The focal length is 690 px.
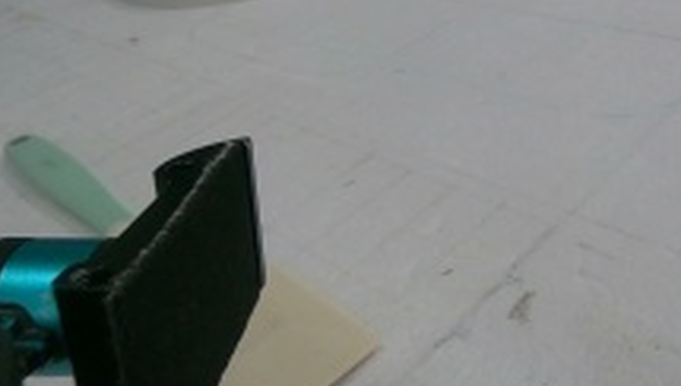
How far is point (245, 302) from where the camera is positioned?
3.90 inches

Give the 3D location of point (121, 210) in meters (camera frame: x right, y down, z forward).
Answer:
(-0.073, 0.005, 0.248)

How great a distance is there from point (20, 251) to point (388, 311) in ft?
0.353

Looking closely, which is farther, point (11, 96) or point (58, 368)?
point (11, 96)

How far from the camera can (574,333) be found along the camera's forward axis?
0.508ft

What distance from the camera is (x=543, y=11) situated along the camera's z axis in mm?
312

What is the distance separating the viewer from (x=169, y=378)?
0.079 metres

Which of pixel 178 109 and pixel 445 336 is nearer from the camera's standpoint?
pixel 445 336

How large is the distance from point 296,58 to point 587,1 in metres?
0.142

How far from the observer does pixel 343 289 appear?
7.40 inches

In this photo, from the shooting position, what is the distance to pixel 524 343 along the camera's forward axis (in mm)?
157

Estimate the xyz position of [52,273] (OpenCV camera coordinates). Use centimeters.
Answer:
(-3.0, 0.9, 8.0)

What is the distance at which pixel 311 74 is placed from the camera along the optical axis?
0.311m

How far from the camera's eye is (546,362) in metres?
0.151

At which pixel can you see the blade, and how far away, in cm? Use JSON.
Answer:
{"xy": [289, 355], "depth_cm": 17.3}

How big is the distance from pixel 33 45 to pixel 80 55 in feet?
0.173

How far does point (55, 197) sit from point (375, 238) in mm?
130

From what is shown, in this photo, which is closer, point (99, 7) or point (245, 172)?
point (245, 172)
